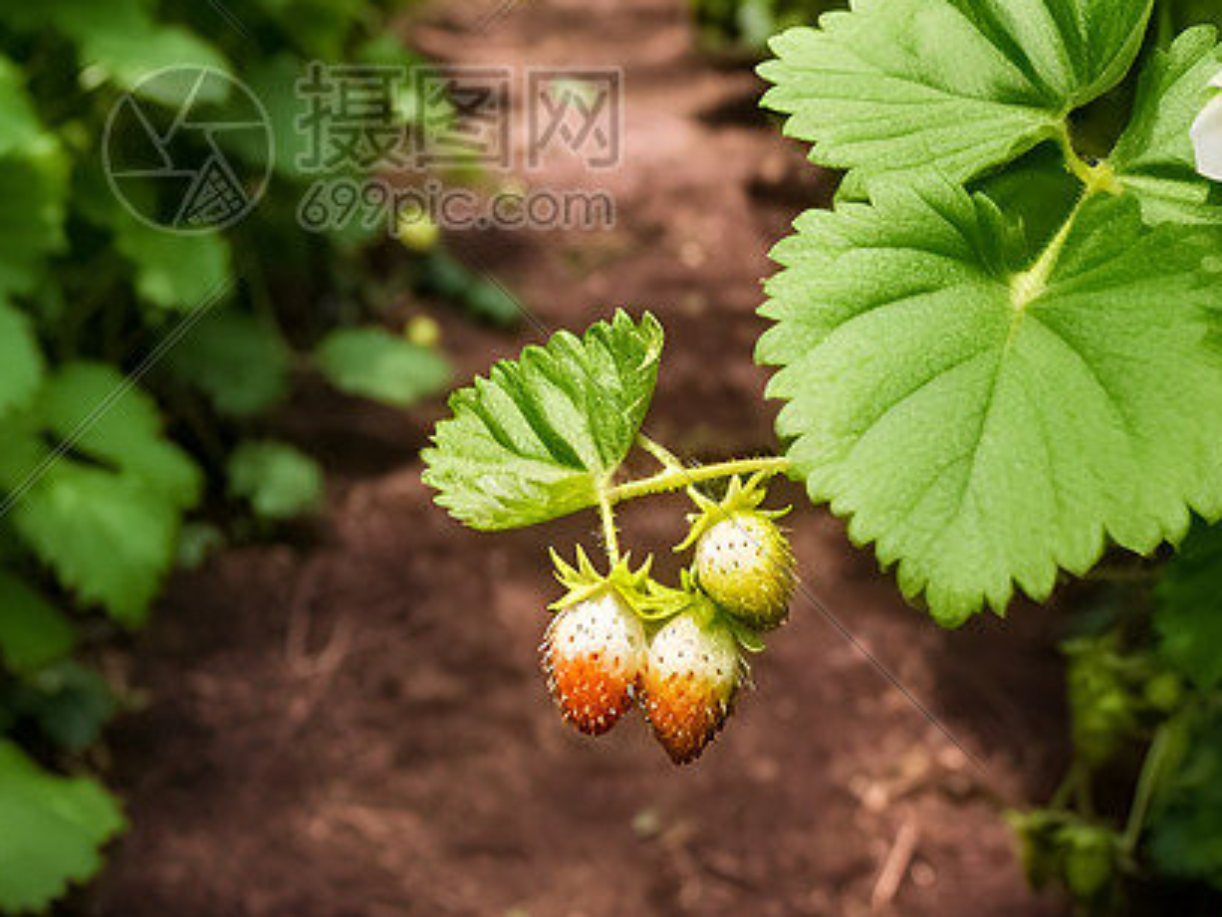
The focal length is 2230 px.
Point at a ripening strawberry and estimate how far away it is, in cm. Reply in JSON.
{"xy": [691, 679], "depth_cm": 22.1}
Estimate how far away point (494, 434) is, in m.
0.24
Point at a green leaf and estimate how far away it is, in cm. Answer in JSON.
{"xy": [1002, 386], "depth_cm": 21.9}
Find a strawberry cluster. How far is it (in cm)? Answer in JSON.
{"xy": [673, 628], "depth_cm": 22.3}
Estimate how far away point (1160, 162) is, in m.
0.23
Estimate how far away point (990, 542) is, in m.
0.21
